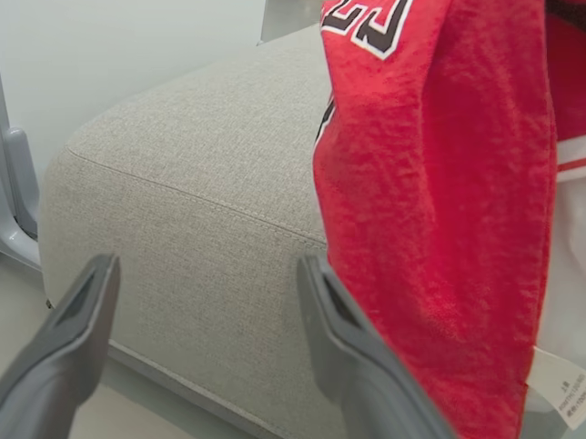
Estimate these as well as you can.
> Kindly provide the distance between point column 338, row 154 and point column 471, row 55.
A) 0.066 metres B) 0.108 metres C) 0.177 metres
A
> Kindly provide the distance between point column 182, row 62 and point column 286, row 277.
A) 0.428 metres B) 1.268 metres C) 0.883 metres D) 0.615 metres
C
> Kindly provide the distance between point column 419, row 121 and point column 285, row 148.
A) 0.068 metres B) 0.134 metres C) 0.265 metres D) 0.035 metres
C
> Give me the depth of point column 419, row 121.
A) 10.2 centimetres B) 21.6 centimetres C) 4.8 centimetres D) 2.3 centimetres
B
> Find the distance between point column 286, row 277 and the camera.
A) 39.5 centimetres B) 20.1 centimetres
A
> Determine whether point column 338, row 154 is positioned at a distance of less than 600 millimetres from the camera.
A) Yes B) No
A
